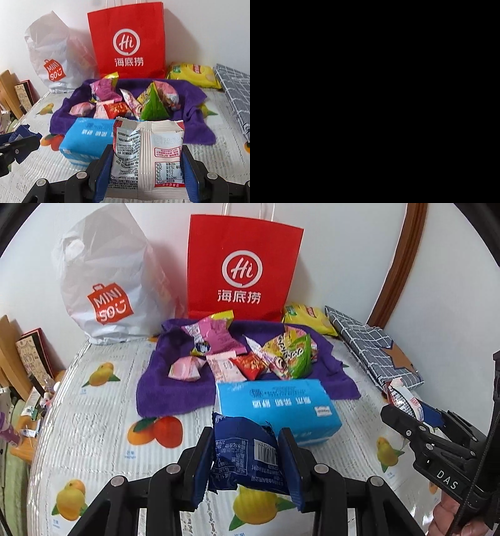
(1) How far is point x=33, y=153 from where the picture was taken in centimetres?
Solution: Approx. 29.7 cm.
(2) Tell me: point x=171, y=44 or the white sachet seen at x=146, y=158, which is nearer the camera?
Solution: The white sachet seen at x=146, y=158.
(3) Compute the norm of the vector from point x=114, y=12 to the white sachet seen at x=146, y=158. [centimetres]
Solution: Approx. 40.0 cm.
